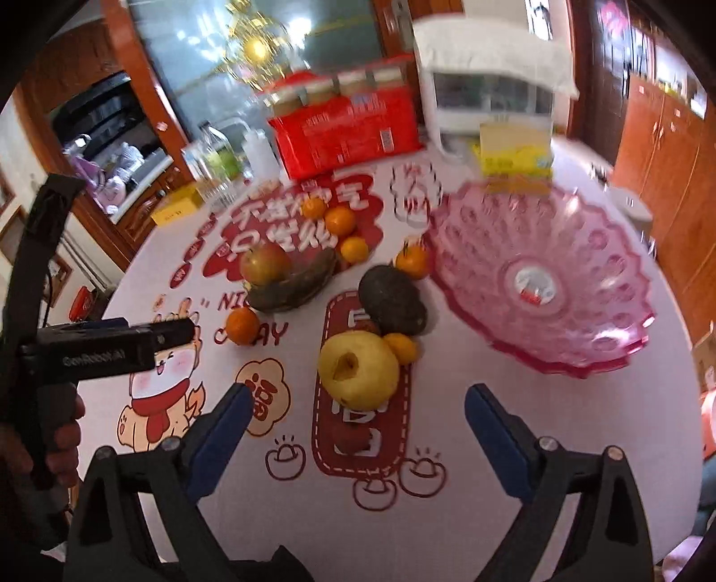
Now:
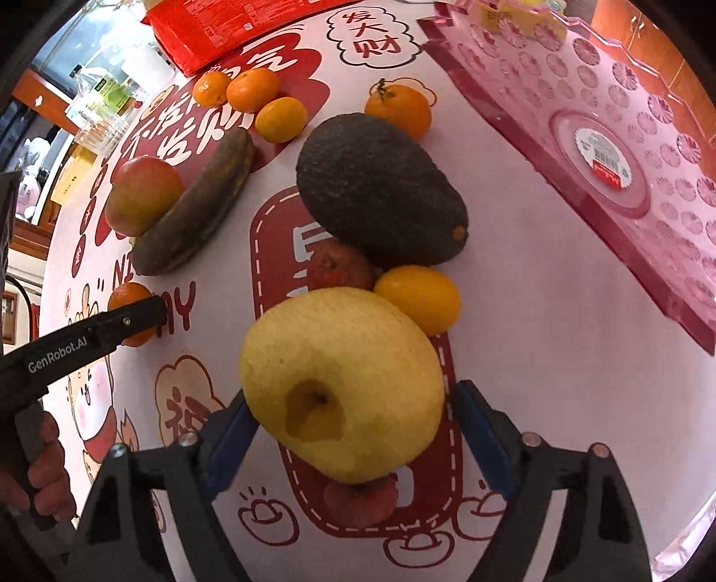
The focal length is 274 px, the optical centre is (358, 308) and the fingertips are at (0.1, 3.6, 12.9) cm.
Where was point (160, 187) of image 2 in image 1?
[280, 266]
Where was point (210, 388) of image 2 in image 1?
[282, 377]
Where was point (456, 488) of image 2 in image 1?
[402, 450]
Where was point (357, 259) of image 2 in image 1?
[376, 328]
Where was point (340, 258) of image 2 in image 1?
[370, 326]
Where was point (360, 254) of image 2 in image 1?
[378, 326]
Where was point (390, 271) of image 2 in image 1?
[389, 334]
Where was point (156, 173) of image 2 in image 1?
[279, 256]
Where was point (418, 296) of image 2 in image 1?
[399, 345]
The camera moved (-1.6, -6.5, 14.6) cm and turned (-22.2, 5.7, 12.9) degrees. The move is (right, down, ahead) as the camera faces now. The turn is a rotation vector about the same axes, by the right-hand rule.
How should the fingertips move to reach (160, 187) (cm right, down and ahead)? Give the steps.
Match in image 1: (280, 266)
Lens distortion: too large to triangulate
Depth by eye ≈ 13.9 cm
Right of the camera ≈ -13.8 cm
Down from the camera ≈ -8.4 cm
From the fingertips = (right, down, depth) − fingertips = (-13.8, -8.4, 13.9) − (0.1, 3.6, 12.9) = (-13.9, -12.0, 1.0) cm
Would closing now pinch that exact spot? no
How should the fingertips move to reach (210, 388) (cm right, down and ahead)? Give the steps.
Match in image 1: (282, 377)
Lens distortion: large, but it mostly cancels out here
With the camera's turn undone = (282, 377) rotated by (22.2, -5.7, -12.9) degrees = (260, 289)
Shift in y = 289 − 388 = -99 px
Pixels from centre = 289 − 308 = -19 px
Depth = (focal length × move down − pixels from centre × move ahead) ÷ shift = (274 × (-6.5) − (-19) × 14.6) ÷ (-99) = (-1781 − (-277.4)) ÷ (-99) = -1503.6 ÷ (-99) = 15.2 cm
Right of the camera ≈ -9.5 cm
Down from the camera ≈ 5.2 cm
From the fingertips = (right, down, depth) − fingertips = (-9.5, 5.2, 15.2) − (0.1, 3.6, 12.9) = (-9.6, 1.6, 2.3) cm
Would closing now pinch that exact spot? no
